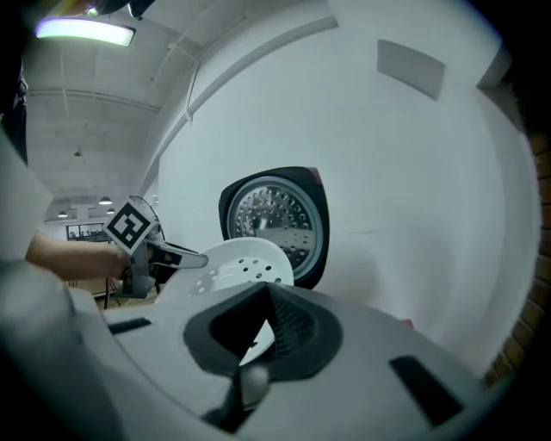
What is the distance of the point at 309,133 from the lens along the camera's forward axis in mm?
395

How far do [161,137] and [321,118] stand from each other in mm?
1965

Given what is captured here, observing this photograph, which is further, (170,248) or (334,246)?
(334,246)

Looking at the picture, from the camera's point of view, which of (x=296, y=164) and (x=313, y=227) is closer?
(x=313, y=227)

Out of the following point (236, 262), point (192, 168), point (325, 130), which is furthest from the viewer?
point (192, 168)

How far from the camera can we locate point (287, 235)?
0.257 metres

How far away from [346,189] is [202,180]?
770 mm

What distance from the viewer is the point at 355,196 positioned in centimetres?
34.2

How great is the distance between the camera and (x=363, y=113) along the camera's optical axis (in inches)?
11.50

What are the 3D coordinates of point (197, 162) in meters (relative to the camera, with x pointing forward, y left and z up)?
(0.766, 0.495, 0.390)

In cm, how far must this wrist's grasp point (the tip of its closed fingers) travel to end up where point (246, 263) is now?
13.9

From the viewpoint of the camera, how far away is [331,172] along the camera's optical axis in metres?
0.374

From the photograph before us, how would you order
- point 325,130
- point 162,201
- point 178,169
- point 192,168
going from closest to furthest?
1. point 325,130
2. point 192,168
3. point 178,169
4. point 162,201

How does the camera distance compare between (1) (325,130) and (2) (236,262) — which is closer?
(2) (236,262)

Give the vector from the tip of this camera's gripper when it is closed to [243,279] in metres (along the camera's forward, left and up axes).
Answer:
(0.111, 0.043, -0.053)

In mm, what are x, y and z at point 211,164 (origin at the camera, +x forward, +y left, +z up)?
(684, 346, 322)

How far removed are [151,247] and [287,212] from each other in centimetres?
24.8

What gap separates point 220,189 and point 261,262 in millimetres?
540

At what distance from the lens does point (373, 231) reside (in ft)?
1.048

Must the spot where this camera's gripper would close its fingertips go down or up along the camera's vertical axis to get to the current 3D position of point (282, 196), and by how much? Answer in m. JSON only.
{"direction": "up", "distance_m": 0.098}

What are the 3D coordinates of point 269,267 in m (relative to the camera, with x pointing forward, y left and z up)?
(0.209, 0.003, -0.079)

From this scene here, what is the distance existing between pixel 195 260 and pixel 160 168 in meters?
1.825

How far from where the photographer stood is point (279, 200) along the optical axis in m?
0.252

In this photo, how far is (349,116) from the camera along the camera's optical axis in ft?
1.045

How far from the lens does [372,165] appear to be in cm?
30.7

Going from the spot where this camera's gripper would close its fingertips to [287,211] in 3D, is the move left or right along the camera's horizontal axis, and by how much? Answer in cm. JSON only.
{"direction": "right", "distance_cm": 4.0}

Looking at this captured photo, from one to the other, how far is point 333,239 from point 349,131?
0.352 meters
